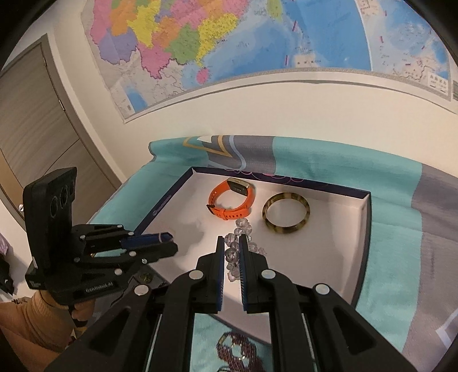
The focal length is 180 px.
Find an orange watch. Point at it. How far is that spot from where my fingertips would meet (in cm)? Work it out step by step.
Where the fingertips would meet: pixel (231, 246), depth ~ 12.9 cm
Orange watch: pixel (239, 186), depth ~ 25.5 cm
Ahead = object depth - fingertip depth = 25.5 - 12.9 = 12.6 cm
Right of the fingertips ~ 1.2 cm
Down from the fingertips ~ -5.3 cm
Straight-line distance = sqrt(ahead**2 + right**2 + down**2) = sqrt(12.6**2 + 1.2**2 + (-5.3)**2) = 13.7 cm
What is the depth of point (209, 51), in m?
0.22
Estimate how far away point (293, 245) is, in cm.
18.6
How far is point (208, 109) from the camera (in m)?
0.33
